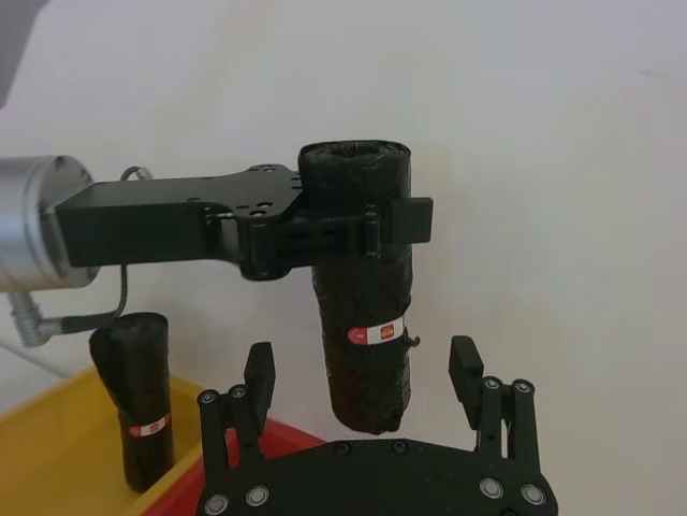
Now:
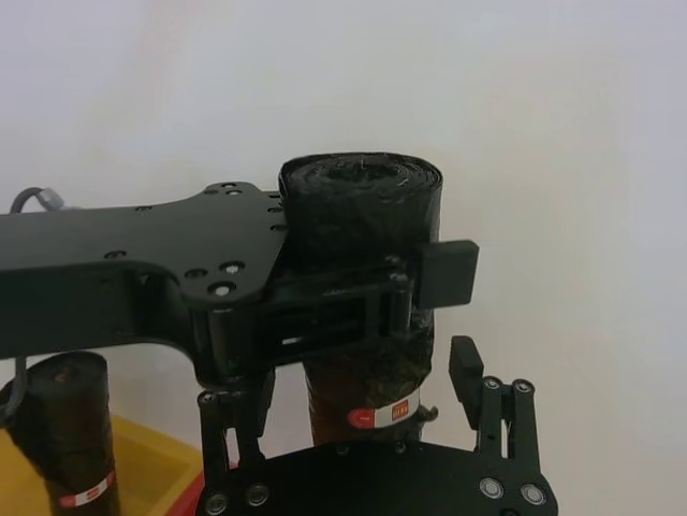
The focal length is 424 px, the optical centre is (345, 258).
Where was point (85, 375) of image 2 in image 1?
[152, 329]
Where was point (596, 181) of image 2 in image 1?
[555, 179]
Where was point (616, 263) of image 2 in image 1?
[574, 247]
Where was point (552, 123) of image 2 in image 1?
[520, 133]
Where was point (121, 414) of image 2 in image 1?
[175, 373]
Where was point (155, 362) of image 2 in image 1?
[204, 329]
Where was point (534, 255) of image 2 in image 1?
[508, 240]
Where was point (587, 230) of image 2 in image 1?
[550, 220]
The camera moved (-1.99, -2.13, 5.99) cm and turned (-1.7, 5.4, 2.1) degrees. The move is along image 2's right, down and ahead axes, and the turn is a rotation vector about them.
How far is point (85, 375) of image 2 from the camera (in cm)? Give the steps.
Match in image 1: (152, 329)
Lens distortion: small
With the camera's turn undone = (152, 329) rotated by (1.7, -5.4, -2.1) degrees = (105, 327)
Shift in y = 327 - 375 = -48 px
Pixels from centre = 327 - 258 = 69 px
Depth = (focal length × move down - pixels from centre × move ahead) / shift = (424 × (-2.13) - 69 × 5.99) / (-48) = (-903.12 - 413.31) / (-48) = -1316.43 / (-48) = 27.4 cm
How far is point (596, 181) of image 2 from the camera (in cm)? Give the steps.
Match in image 1: (555, 179)
Lens distortion: small
With the camera's turn undone = (555, 179) rotated by (1.7, -5.4, -2.1) degrees = (505, 163)
Shift in x = 505 - 596 = -91 px
Pixels from centre = 505 - 345 = 160 px
Depth = (focal length × move right - pixels from centre × move ahead) / shift = (424 × (-1.99) - 160 × 5.99) / (-91) = (-843.76 - 958.4) / (-91) = -1802.16 / (-91) = 19.8 cm
